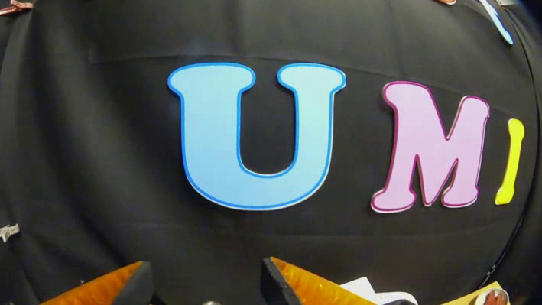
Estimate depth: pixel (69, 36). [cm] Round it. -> 36
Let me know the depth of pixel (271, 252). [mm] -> 460
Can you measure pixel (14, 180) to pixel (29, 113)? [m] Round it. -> 0.20
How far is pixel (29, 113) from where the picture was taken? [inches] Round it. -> 14
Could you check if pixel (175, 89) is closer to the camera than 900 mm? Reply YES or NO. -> YES
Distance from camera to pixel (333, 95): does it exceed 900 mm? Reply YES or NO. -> NO
